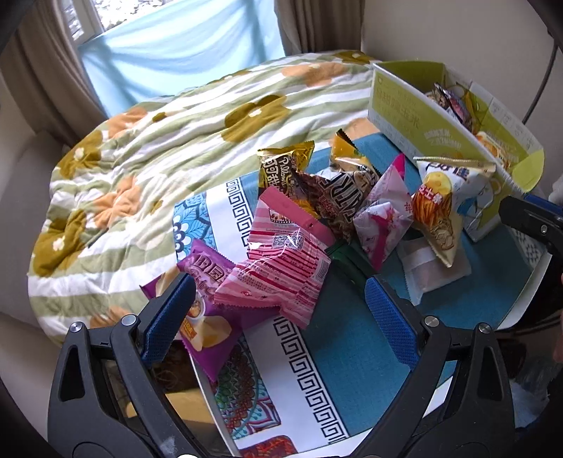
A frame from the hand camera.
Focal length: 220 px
Between the point at (366, 338) and the point at (273, 115), how much farther out is the latter? Reply in plain English.
0.490 m more distance.
Is it the point at (383, 241) or the point at (122, 268) that's farther from the camera? Reply in plain English.
The point at (122, 268) is farther.
Estimate how far from the lens the point at (403, 93) is. Reply in plain English.
0.245 m or so.
how far away is the point at (375, 273) from the camera in this shot
Reply in plain English.
Its depth is about 0.231 m.
How much distance lies between the point at (273, 115) and the point at (403, 93), point to point? Reply in plain English.
I'd say 0.518 m.
